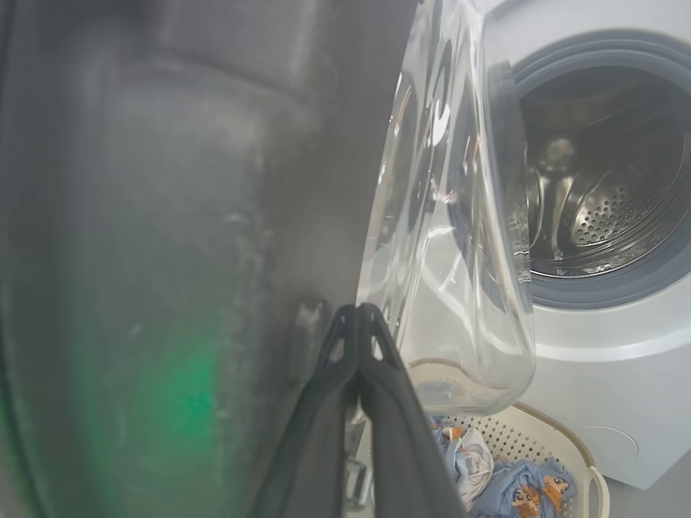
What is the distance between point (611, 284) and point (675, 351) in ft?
0.37

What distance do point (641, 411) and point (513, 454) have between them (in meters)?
0.19

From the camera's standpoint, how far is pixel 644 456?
1.589 ft

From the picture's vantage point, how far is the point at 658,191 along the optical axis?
0.37 metres

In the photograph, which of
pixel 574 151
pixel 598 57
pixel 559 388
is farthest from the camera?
pixel 559 388

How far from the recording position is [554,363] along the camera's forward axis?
1.584 feet

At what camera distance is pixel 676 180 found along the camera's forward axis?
1.167 ft

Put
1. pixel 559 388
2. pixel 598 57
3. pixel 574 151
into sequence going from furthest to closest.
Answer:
pixel 559 388, pixel 574 151, pixel 598 57

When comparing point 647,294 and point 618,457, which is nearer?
point 647,294

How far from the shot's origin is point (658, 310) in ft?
1.34

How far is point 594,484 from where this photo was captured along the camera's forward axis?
1.365ft

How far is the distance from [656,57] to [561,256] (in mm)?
249

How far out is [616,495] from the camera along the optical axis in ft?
1.72

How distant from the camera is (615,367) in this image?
17.59 inches

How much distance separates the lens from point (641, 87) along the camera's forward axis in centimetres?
33.2

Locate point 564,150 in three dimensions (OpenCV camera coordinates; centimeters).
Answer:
(26.6, -13.3, 40.8)

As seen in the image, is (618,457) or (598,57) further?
(618,457)

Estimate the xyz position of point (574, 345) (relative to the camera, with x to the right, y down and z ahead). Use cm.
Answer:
(31.8, 12.2, 47.3)

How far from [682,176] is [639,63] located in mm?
132

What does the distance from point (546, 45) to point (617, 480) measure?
0.64m

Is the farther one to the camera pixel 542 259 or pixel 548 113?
pixel 542 259

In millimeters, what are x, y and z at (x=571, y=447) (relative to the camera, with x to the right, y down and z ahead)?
(310, 260, 464)

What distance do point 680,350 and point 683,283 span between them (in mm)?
85
